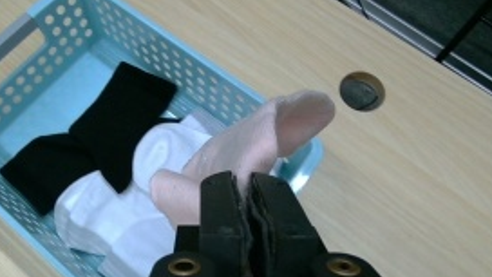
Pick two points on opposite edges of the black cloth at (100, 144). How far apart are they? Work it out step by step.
Actual size: about 18.6 cm
Edge pixels: (32, 204), (172, 83)
Size in the image = sqrt((172 - 32)^2 + (204 - 83)^2) = 185 px
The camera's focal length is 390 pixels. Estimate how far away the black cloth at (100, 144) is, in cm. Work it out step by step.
Distance from the camera = focal length * actual size / size in the image = 390 * 18.6 / 185 = 39.2 cm
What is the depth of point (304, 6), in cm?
46.1
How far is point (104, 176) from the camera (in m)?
0.386
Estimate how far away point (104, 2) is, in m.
0.379
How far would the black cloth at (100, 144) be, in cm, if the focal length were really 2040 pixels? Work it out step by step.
Distance from the camera = focal length * actual size / size in the image = 2040 * 18.6 / 185 = 205.1 cm
